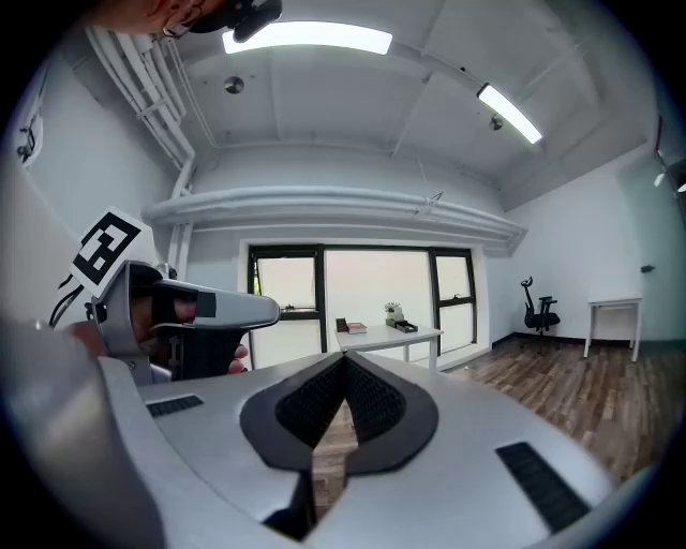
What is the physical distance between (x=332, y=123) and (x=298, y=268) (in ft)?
6.614

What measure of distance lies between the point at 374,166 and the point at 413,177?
0.595 m

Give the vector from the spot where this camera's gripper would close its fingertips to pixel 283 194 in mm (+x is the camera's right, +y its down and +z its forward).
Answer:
(-525, -734, 1160)

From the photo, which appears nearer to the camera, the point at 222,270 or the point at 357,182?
the point at 222,270

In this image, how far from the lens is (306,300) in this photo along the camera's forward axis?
209.8 cm

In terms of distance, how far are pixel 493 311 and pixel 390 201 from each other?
2551 millimetres

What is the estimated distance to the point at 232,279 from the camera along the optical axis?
5.181 feet

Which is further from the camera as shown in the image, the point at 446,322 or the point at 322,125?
the point at 446,322

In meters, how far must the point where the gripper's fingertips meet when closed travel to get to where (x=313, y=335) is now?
2.020

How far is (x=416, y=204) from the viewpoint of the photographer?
150.1cm

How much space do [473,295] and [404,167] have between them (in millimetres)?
2403

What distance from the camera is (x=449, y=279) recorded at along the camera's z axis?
239.6cm

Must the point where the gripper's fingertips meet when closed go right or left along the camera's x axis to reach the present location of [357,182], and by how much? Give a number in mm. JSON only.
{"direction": "right", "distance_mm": 162}

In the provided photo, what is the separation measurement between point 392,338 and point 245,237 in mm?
1849

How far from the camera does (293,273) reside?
6.924 ft

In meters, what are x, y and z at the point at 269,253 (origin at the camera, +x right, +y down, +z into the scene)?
(-0.971, -0.255, 1.958)

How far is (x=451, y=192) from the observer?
2.143 meters

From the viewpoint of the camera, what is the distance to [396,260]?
2310 mm

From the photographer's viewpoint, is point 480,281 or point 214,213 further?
point 480,281

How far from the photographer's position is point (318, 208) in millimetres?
1540

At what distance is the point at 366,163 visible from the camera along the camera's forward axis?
6.351 feet

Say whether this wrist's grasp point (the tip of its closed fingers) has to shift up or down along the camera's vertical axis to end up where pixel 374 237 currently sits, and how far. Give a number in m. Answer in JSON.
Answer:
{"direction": "up", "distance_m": 0.491}

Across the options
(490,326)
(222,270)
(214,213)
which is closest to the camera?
(214,213)

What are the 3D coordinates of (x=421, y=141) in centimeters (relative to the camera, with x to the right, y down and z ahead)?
(115.1, -199.1, 189.0)

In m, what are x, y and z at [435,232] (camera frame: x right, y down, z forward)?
(1.296, -0.591, 2.100)

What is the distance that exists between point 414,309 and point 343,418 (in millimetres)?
1686

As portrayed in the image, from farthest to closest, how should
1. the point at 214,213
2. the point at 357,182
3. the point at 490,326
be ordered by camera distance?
the point at 490,326 → the point at 357,182 → the point at 214,213
